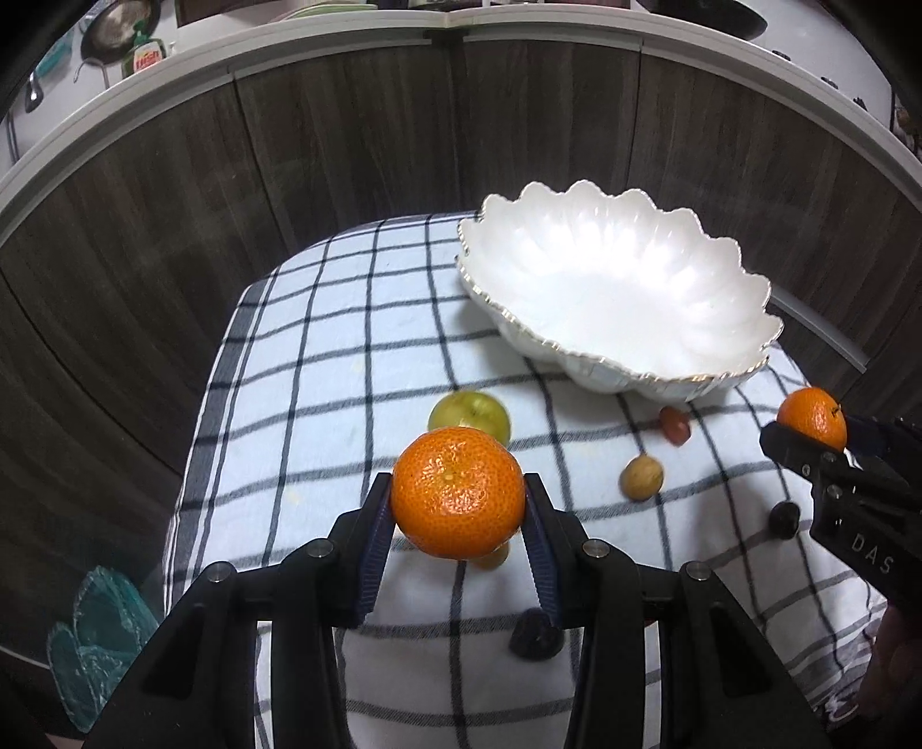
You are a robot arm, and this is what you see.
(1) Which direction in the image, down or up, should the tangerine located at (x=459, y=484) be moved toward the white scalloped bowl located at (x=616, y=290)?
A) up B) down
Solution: A
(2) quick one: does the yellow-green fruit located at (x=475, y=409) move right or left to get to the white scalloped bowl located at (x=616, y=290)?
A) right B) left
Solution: A
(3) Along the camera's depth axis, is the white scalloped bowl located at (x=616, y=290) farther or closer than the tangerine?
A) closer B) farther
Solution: B
